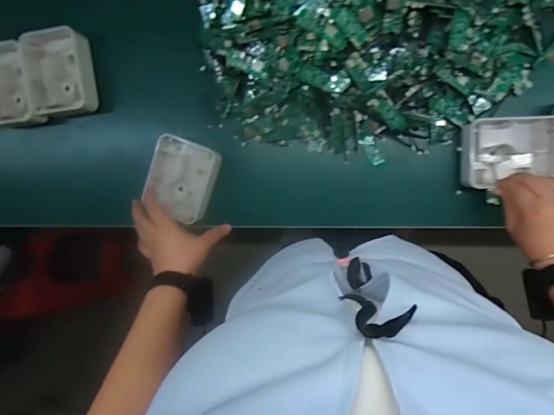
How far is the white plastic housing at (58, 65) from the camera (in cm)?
60.7
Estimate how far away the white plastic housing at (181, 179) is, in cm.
60.5
